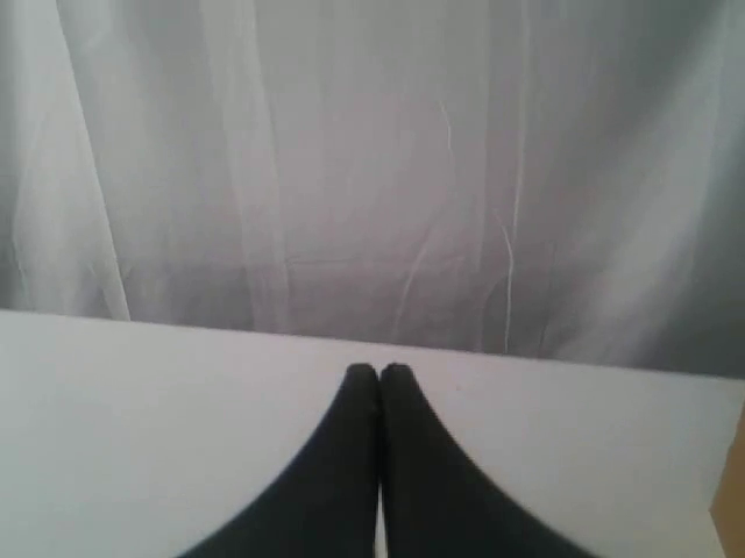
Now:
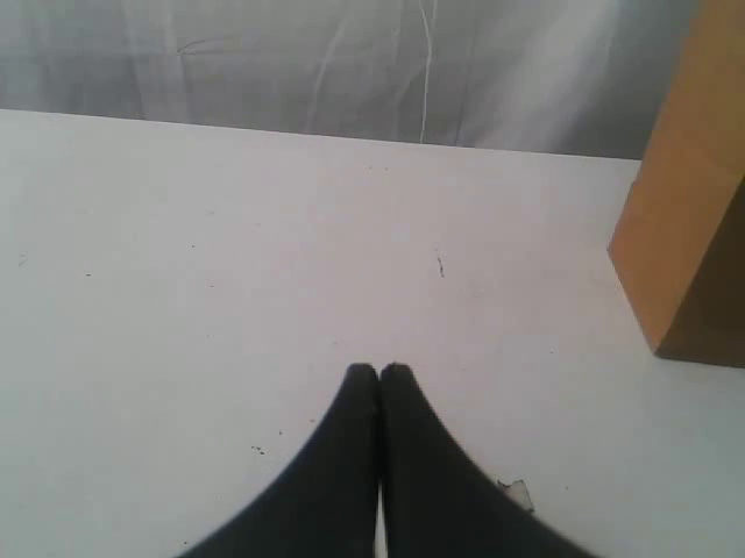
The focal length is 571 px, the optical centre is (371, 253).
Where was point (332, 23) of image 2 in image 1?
[420, 239]
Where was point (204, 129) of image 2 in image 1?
[303, 339]
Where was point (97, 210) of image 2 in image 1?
[208, 443]
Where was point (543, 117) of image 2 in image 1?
[631, 322]
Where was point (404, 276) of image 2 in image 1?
hidden
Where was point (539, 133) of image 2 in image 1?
[628, 336]
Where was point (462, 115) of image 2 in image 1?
[547, 317]
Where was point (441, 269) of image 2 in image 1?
hidden
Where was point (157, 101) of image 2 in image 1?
[263, 303]
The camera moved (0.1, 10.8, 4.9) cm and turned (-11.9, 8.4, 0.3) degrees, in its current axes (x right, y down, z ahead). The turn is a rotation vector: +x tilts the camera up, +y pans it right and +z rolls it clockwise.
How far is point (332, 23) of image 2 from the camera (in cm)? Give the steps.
In image 1: (420, 239)
Lens distortion: small
Corrected for the turn = (420, 239) rotated by (11.9, -8.4, -0.3) degrees = (336, 118)
Shift in y = 118 − 23 = 95 px
Pixels from centre = 118 − 253 = -135 px
Depth = (focal length × move down − pixels from centre × move ahead) ÷ shift = (571 × 10.8 − (-135) × 4.9) ÷ 95 = (6166.8 − (-661.5)) ÷ 95 = 6828.3 ÷ 95 = 71.9 cm
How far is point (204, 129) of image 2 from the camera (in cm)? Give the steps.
In image 1: (303, 339)
Lens distortion: small
Corrected for the turn = (303, 339) rotated by (11.9, -8.4, -0.3) degrees = (217, 221)
Shift in y = 221 − 129 = 92 px
Pixels from centre = 221 − 253 = -32 px
Depth = (focal length × move down − pixels from centre × move ahead) ÷ shift = (571 × 10.8 − (-32) × 4.9) ÷ 92 = (6166.8 − (-156.8)) ÷ 92 = 6323.6 ÷ 92 = 68.7 cm
